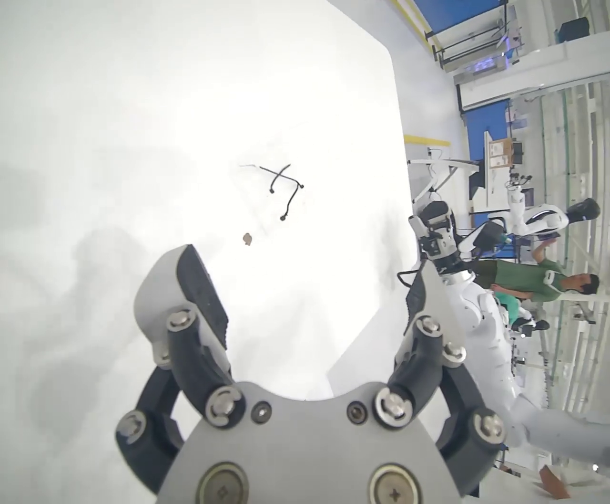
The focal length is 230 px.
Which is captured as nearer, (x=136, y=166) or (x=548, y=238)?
(x=136, y=166)

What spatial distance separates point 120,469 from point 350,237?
1.315 feet

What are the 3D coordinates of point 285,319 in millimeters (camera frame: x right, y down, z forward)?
(-33, 90, 301)

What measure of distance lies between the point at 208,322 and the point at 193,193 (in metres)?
0.170

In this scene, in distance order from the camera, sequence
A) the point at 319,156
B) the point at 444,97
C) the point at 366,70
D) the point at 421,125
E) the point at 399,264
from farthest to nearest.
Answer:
the point at 444,97
the point at 421,125
the point at 399,264
the point at 366,70
the point at 319,156

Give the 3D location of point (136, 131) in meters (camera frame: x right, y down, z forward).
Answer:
(-0.145, -0.100, 0.181)

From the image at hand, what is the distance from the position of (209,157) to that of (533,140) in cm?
632.5

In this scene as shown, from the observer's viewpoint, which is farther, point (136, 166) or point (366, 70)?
point (366, 70)

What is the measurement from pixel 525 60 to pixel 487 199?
3.734 metres

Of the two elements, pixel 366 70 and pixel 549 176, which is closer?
pixel 366 70

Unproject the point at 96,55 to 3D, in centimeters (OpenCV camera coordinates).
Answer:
(-16.7, -15.3, 15.9)

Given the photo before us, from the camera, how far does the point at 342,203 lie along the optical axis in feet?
1.325

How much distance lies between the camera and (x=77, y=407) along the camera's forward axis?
15.0 centimetres

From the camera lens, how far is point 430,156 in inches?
127.55

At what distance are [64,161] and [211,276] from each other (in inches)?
5.51

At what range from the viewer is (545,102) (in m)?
3.840

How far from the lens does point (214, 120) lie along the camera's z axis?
0.758ft

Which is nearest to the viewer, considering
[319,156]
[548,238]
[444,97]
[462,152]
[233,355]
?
[233,355]

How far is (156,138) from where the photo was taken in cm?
19.2

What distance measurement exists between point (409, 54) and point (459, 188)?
7.753ft

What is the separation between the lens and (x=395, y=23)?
2.531 metres

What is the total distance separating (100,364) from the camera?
162mm

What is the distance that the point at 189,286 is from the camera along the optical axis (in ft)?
0.301
